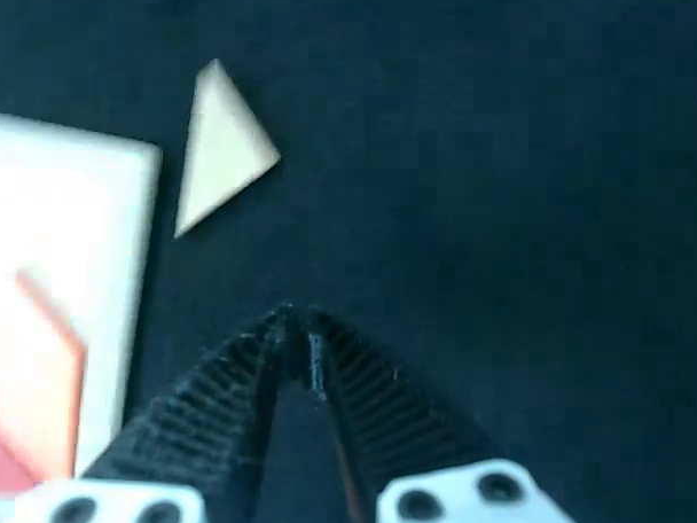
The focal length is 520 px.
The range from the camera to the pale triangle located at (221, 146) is 15.7cm.
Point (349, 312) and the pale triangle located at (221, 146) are 6.6cm apart.
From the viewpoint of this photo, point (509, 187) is 17.1cm away.
